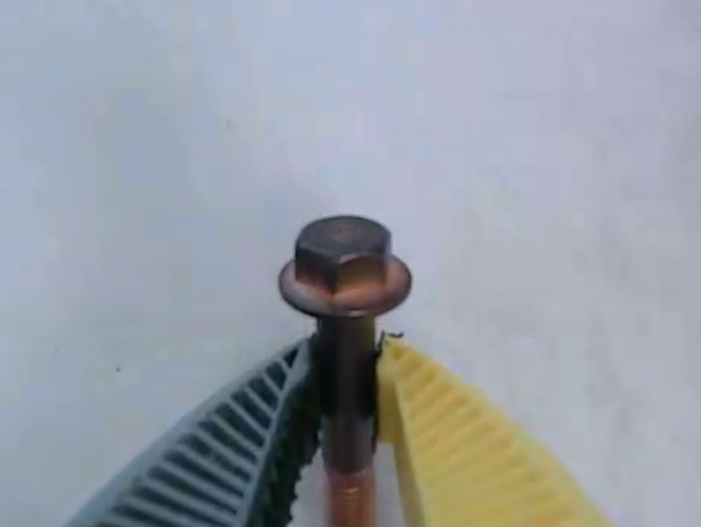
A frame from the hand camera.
Please compute the straight-line distance between point [680, 98] and the bolt seen at [343, 271]. approximately 4.0 inches
depth of the bolt seen at [343, 271] approximately 4.2 inches
What's the camera's distance to point [140, 210]? approximately 6.7 inches
What's the distance to point [680, 98] from the camera position? approximately 6.2 inches
